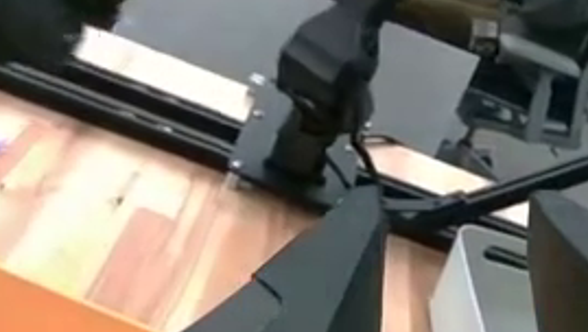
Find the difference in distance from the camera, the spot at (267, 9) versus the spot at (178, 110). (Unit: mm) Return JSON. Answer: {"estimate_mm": 853}
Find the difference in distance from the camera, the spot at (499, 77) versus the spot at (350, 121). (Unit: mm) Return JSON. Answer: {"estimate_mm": 1353}
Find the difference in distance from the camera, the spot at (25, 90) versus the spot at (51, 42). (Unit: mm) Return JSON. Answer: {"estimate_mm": 328}
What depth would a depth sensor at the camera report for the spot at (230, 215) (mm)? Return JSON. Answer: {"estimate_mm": 660}
